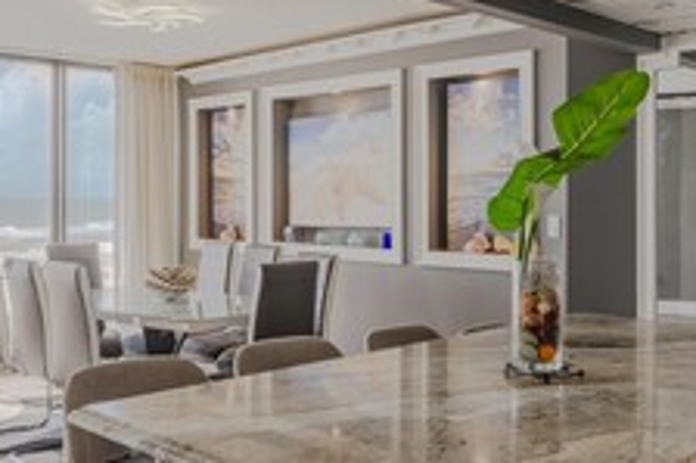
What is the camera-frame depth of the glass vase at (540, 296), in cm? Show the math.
Edges: (539, 230), (533, 376)
Actual span across the view ≈ 35.1 cm
Span in pixels = √((539 − 533)² + (376 − 230)²) = 146 px
Focal length ≈ 870 px
Distance = focal length × actual span / span in pixels = 870 × 35.1 / 146 = 209.2 cm
